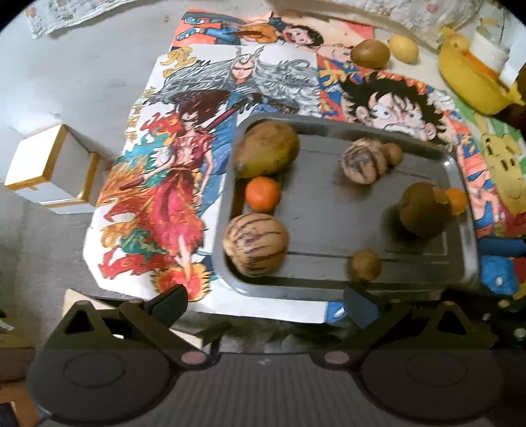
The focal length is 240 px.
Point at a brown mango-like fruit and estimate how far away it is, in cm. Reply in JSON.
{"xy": [268, 148], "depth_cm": 21.1}
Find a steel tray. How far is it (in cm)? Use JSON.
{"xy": [329, 289], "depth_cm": 21.1}
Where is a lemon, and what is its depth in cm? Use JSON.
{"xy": [403, 48], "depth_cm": 30.8}
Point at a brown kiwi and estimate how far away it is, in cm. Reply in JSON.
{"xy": [370, 53], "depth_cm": 28.6}
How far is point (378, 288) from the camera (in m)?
0.21
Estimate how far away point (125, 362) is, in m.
0.05
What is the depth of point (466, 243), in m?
0.23
